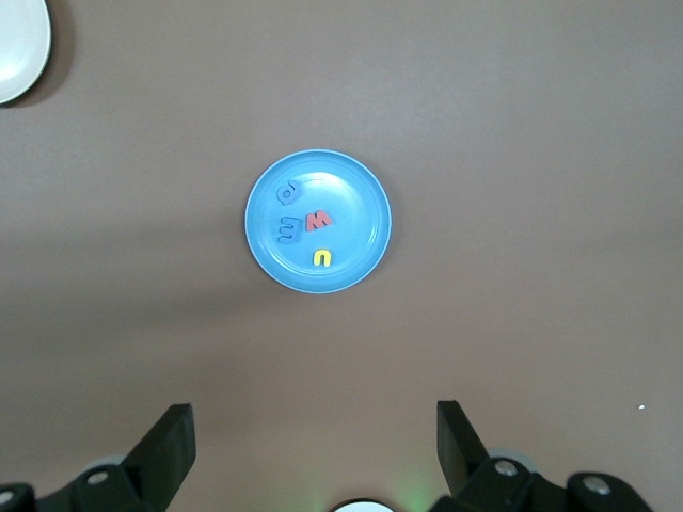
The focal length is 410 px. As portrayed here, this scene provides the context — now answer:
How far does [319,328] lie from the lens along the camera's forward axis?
2.031ft

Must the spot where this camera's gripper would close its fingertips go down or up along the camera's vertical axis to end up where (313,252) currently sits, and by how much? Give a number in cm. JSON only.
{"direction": "up", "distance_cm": 6.7}

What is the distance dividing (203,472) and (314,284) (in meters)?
0.37

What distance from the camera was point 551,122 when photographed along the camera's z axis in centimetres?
56.9

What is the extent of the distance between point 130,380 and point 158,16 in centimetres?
50.8

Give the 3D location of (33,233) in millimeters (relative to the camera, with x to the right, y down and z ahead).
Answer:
(-426, -34, 562)

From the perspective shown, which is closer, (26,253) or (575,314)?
(26,253)

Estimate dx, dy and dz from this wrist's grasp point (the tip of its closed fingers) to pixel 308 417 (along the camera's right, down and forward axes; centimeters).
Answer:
(-4.4, 19.4, 48.9)

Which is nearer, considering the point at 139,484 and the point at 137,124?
the point at 139,484

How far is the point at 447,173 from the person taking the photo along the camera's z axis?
1.893 feet

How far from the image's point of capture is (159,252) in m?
0.58

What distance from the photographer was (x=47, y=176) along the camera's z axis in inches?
21.52

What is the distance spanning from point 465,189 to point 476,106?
11.2 cm

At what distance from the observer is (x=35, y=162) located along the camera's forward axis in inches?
21.33

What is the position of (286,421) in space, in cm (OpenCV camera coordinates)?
(-9.1, 26.0, 65.1)

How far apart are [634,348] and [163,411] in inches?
29.67

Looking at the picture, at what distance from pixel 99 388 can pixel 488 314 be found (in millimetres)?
602

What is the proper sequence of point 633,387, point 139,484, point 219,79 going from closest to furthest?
point 139,484
point 219,79
point 633,387

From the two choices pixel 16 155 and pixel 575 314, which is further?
pixel 575 314

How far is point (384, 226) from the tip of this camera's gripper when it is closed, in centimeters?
42.4

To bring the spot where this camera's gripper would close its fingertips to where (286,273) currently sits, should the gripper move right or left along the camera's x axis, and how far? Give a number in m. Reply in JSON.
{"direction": "left", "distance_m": 0.070}

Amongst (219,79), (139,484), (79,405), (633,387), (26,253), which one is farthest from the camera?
(633,387)

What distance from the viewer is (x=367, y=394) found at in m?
0.65

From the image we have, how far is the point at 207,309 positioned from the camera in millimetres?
603

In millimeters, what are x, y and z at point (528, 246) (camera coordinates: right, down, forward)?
(274, -16, 609)

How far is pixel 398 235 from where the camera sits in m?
0.59

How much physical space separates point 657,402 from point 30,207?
3.316ft
